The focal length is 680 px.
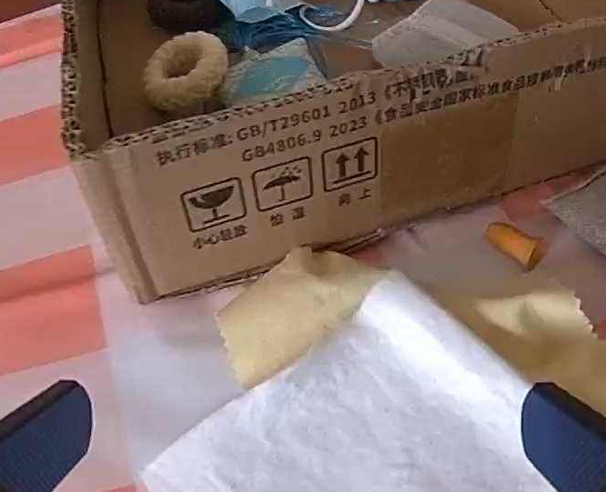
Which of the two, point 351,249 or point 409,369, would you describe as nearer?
point 409,369

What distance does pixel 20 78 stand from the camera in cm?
37.3

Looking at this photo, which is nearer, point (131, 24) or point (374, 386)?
point (374, 386)

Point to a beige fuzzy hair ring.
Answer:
(187, 70)

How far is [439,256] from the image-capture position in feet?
0.857

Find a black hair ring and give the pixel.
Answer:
(183, 6)

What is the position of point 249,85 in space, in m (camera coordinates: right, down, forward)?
(-0.023, -0.068, 0.283)

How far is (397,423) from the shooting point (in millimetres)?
207

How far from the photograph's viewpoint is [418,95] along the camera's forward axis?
22.1cm

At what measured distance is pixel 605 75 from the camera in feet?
0.791

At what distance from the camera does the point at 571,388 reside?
207 millimetres

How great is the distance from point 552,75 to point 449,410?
0.415 ft

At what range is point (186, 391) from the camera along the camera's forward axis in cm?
23.1

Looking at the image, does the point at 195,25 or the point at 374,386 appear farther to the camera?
the point at 195,25

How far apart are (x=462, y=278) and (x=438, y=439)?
2.87 inches

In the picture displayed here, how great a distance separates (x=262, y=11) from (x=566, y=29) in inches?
6.53

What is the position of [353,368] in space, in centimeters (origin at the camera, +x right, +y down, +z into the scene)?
(1.6, 4.0, 21.8)

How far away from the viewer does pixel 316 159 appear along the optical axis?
0.226m

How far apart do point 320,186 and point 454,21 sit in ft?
0.433
